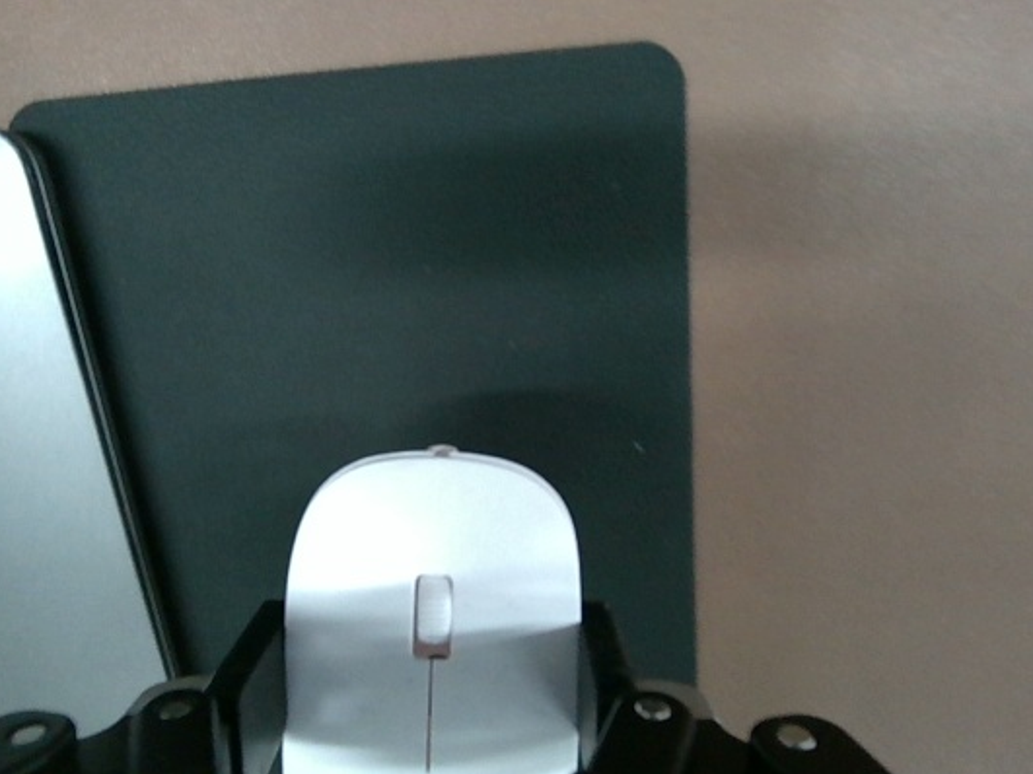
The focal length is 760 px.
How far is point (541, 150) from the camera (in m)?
0.181
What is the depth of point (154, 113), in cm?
17.5
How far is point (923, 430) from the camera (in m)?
0.205
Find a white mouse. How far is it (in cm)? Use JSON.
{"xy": [432, 599], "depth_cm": 14.0}
